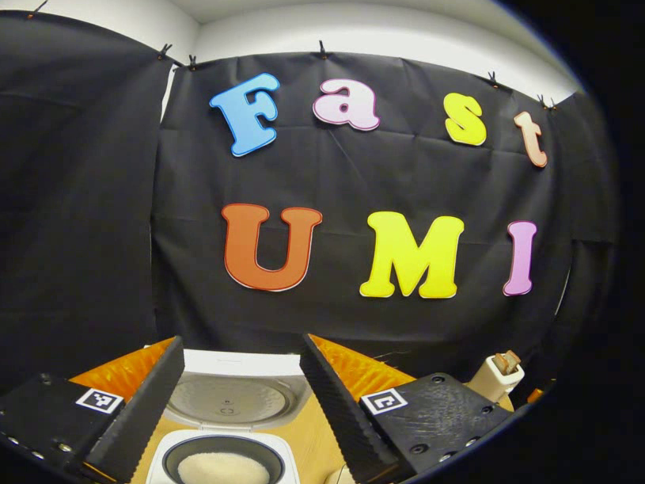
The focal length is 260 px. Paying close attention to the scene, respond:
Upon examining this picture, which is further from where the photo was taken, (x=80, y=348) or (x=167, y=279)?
(x=167, y=279)

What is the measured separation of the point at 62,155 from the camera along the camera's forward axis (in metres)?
0.350

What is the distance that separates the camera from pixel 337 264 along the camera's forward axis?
74.8 cm

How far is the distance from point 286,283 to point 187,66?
3.534 ft

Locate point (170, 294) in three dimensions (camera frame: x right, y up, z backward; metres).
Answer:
(-0.501, -0.213, -0.726)

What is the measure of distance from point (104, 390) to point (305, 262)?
27.32 inches

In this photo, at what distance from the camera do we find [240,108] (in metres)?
0.734

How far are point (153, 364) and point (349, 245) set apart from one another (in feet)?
2.229

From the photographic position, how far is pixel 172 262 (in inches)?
27.94

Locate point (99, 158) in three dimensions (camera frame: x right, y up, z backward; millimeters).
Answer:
(-616, 273, -469)

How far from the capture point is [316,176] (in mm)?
745

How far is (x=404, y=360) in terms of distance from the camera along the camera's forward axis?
73.9cm

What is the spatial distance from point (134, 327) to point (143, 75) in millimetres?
1027

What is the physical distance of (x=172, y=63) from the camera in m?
0.651

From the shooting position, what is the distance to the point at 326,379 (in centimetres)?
10.6

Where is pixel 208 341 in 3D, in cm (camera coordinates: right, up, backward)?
(-36.5, -39.9, -73.9)

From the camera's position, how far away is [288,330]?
74.1 centimetres

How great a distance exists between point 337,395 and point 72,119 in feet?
2.790

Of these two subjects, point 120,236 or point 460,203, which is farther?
point 460,203

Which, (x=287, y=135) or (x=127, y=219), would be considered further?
(x=287, y=135)

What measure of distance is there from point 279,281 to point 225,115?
2.210 feet
